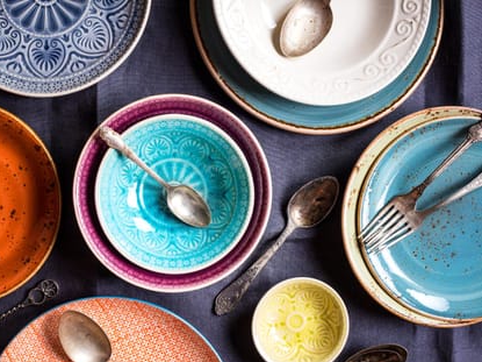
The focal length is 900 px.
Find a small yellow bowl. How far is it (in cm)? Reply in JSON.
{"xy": [300, 326], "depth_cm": 89.2}
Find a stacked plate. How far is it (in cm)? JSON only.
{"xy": [141, 201], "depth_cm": 86.5}
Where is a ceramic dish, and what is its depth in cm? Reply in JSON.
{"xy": [440, 240], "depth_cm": 88.3}
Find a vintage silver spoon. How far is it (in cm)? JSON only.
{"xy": [297, 218], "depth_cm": 88.1}
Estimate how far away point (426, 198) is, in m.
0.878
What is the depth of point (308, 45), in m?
0.853
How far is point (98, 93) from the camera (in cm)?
87.3
